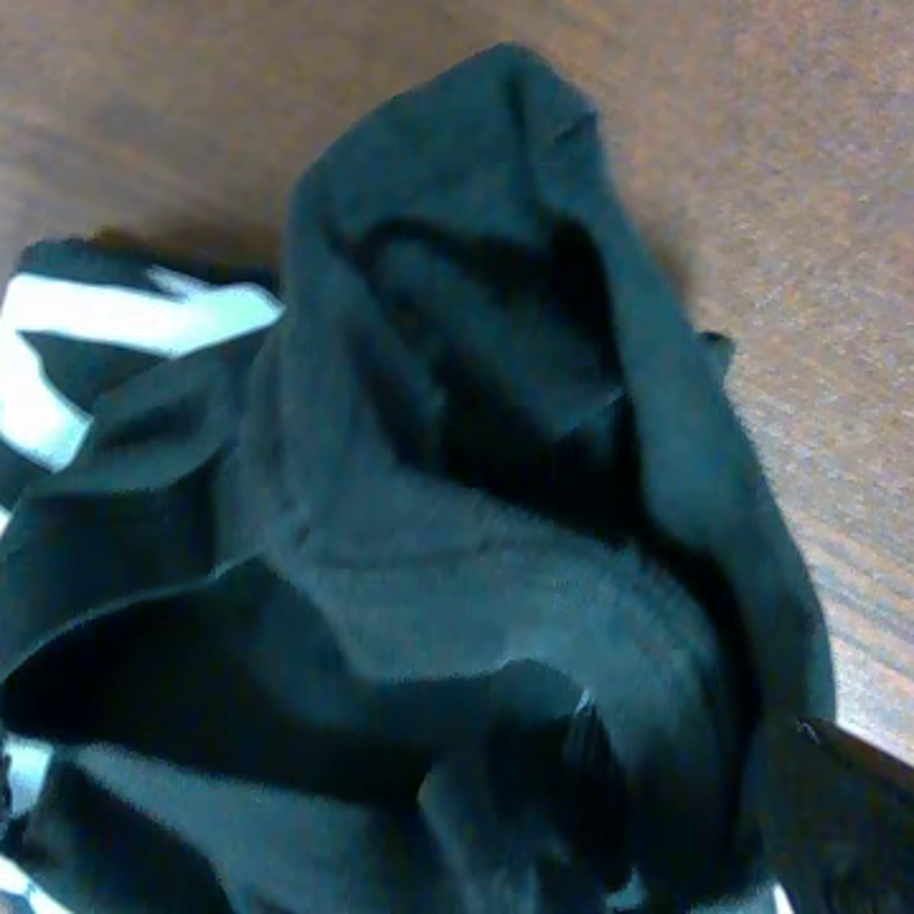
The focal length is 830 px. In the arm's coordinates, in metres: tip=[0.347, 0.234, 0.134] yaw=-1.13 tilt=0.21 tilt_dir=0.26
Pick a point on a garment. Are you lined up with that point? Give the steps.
Garment: pixel (394, 635)
Going straight down, the gripper lands at: (373, 604)
Gap right in the picture ≈ 0.003 m
Gap up in the picture ≈ -0.007 m
Picture right, in the arm's axes = (cos(yaw), sin(yaw)) = (cos(-1.13), sin(-1.13)) = (0.427, -0.904)
Picture up, in the arm's axes = (-sin(yaw), cos(yaw)) = (0.904, 0.427)
Move = gap right · picture right + gap up · picture up = 0.003 · (0.427, -0.904) + (-0.007) · (0.904, 0.427) = (-0.005, -0.006) m
New position = tip + move = (0.347, 0.234) + (-0.005, -0.006) = (0.342, 0.228) m
Length of the move = √((-0.005)² + (-0.006)²) = 0.008 m
Lined up (within 0.02 m)? 0.008 < 0.02, so yes
